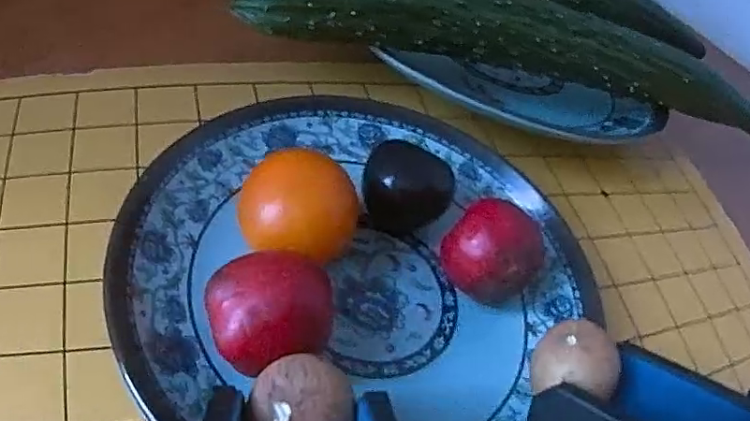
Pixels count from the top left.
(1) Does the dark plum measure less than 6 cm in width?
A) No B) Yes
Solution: B
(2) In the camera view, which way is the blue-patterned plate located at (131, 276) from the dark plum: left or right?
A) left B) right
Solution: A
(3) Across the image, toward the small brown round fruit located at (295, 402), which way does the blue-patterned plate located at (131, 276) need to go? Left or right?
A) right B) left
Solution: A
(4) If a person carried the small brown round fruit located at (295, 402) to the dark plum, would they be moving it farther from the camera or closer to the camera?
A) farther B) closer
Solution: A
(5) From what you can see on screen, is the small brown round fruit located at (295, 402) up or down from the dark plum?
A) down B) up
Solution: A
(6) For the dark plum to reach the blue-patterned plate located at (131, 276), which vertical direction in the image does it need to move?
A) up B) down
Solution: B
